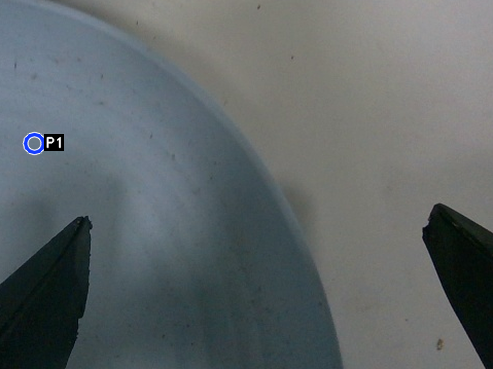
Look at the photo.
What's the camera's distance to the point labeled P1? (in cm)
roughly 12.7 centimeters
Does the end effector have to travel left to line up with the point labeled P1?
yes
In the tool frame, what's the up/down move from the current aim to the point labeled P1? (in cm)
up by 0.2 centimeters
